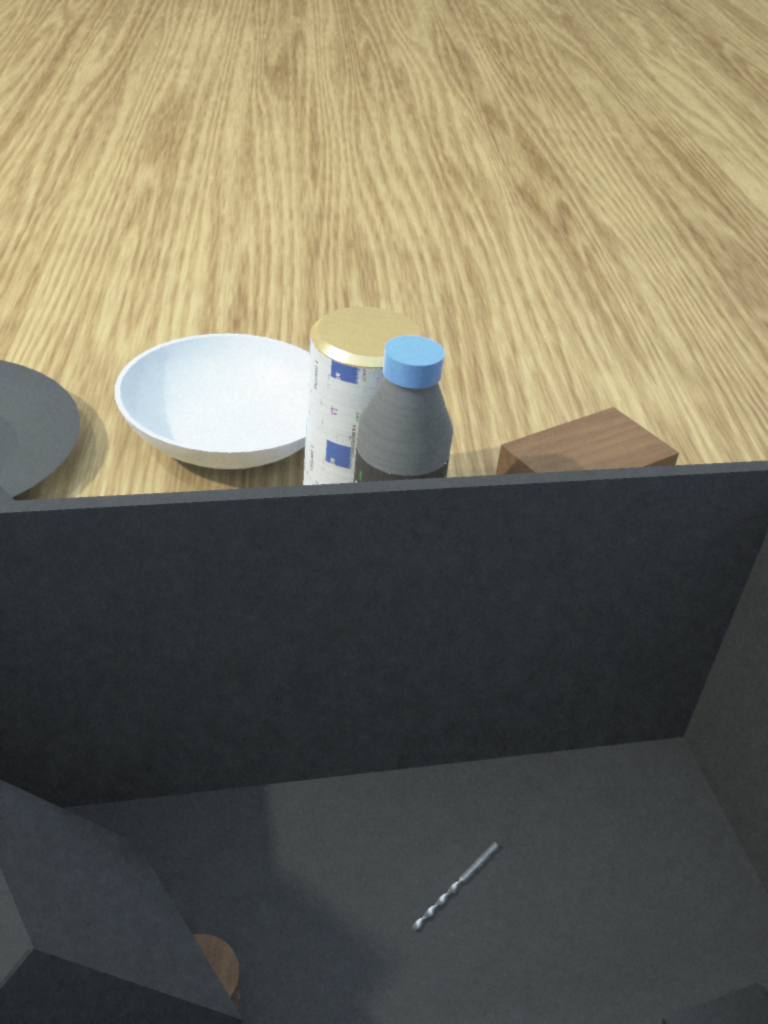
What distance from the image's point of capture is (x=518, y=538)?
15.99 inches

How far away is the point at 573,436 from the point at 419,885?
0.960ft

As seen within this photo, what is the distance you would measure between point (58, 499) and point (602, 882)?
281 mm

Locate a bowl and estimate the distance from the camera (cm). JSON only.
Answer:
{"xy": [218, 399], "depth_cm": 72.1}

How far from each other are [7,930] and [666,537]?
28.2 cm

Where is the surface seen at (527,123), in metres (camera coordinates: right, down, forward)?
(0.180, -0.488, 1.288)

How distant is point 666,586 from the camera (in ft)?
1.450

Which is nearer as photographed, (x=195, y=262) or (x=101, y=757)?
(x=101, y=757)

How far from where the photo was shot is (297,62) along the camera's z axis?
4.640ft

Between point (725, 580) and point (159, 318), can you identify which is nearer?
point (725, 580)

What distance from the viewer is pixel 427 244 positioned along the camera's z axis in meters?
0.971

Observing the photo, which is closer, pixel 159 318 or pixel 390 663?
pixel 390 663

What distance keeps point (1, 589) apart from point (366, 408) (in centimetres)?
22.2

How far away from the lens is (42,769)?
0.435m

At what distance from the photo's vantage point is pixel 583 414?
75.5 cm

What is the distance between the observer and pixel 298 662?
1.395ft

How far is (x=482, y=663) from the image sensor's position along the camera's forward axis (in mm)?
449

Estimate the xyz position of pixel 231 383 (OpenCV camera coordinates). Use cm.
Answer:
(-10.8, -9.1, 72.7)
